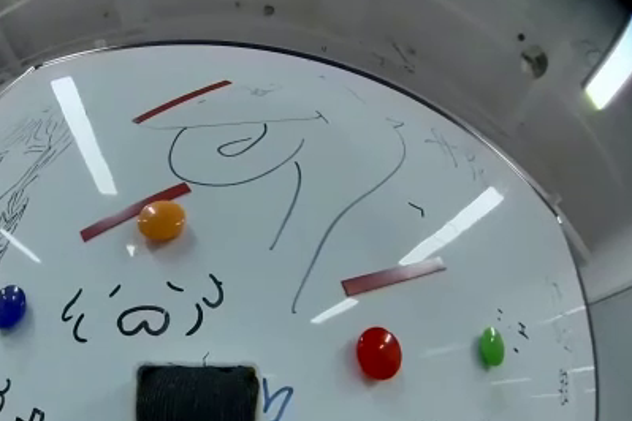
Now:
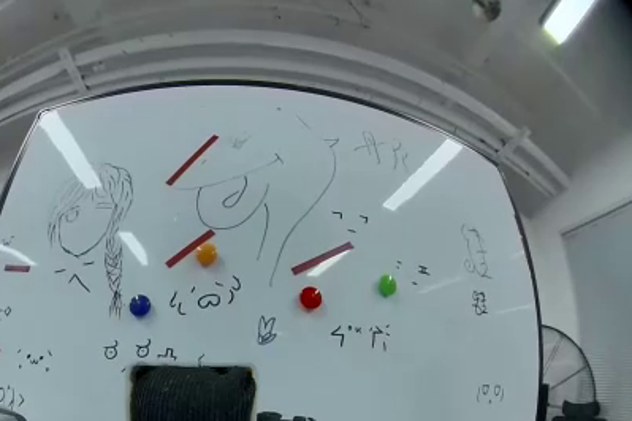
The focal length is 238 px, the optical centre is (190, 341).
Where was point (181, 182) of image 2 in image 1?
[160, 120]
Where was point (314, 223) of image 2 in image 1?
[380, 213]
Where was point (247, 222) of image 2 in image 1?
[262, 180]
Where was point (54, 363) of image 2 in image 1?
out of view
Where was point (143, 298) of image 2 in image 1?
[16, 290]
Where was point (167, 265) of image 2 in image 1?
[84, 234]
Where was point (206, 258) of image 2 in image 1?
[159, 227]
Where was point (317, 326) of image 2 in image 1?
[378, 418]
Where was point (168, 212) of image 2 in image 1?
[120, 155]
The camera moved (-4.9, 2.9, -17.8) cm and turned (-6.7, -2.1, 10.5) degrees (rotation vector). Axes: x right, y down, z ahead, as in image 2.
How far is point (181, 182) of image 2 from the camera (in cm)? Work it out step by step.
In image 1: (160, 120)
Lens distortion: too large to triangulate
Depth ≈ 33.0 cm
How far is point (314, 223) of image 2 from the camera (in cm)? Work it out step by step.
In image 1: (380, 213)
Lens distortion: too large to triangulate
Depth ≈ 30.1 cm
